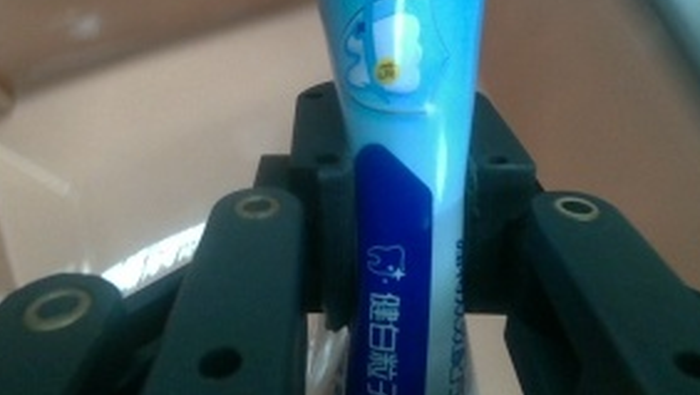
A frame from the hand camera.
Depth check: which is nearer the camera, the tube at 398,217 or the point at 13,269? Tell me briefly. The tube at 398,217, by the look of it.
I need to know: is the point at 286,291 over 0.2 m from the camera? no
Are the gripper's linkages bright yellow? No, the gripper's linkages are black or very dark in colour.
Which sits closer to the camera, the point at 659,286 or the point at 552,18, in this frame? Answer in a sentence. That's the point at 659,286.
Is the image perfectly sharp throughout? No, the image is somewhat soft, and the background in particular appears blurred.
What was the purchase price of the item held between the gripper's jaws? The purchase price cannot be determined from the photo.
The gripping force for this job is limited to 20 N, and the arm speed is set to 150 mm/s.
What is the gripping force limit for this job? The gripping force limit for this job is 20 N.
